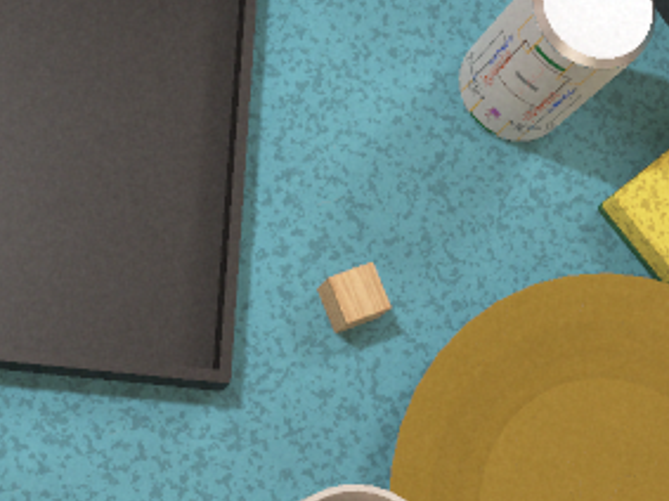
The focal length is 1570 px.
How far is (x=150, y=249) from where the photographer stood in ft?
2.702

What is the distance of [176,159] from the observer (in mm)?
840

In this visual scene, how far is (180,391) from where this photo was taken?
31.95 inches

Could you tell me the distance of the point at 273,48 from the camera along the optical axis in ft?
2.865
